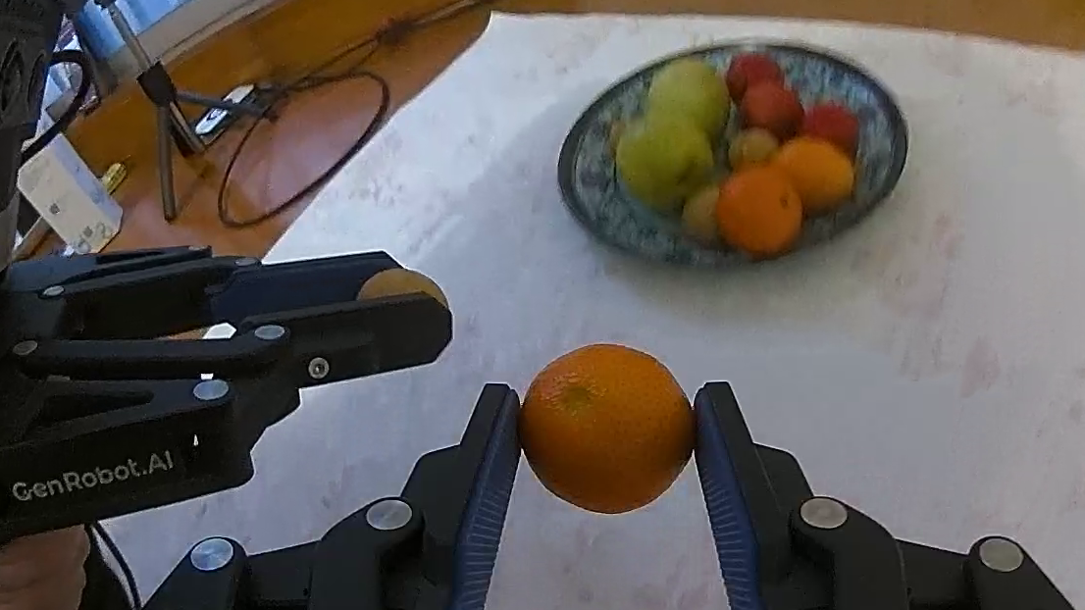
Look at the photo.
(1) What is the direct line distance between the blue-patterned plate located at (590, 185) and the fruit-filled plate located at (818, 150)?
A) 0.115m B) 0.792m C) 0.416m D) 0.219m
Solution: A
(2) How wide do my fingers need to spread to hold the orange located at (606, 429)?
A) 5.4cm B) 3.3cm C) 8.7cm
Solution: B
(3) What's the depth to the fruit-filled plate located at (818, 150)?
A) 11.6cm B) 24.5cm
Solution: B
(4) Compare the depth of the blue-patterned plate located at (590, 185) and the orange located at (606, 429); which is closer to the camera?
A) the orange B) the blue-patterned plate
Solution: A
